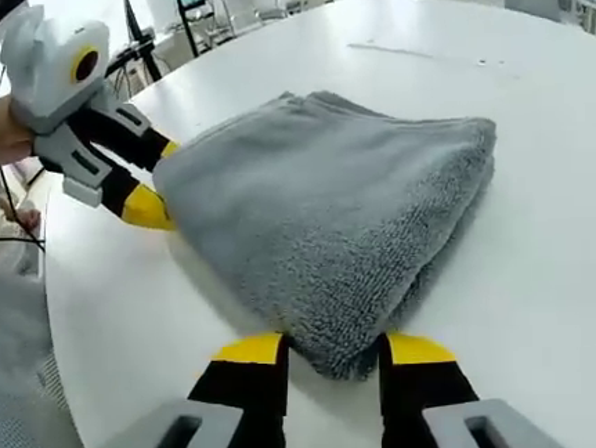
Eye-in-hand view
<question>Find the distance between the spot at pixel x=488, y=87 and the camera.</question>
<answer>25 centimeters</answer>
<question>So is the spot at pixel x=259, y=208 further from the camera than 20 centimeters, would you say?</question>
<answer>no</answer>
<question>what depth is the spot at pixel x=476, y=375 at</question>
<answer>11 centimeters</answer>
<question>Tell which is farther away: the spot at pixel x=353, y=58 or the spot at pixel x=86, y=134.</question>
<answer>the spot at pixel x=353, y=58</answer>
<question>what depth is the spot at pixel x=434, y=281 at</question>
<answer>14 centimeters</answer>
<question>Depth reading at the spot at pixel x=318, y=421?</question>
<answer>12 centimeters</answer>
<question>How distant is the spot at pixel x=318, y=421 from the spot at pixel x=488, y=87?</question>
<answer>35 centimeters</answer>
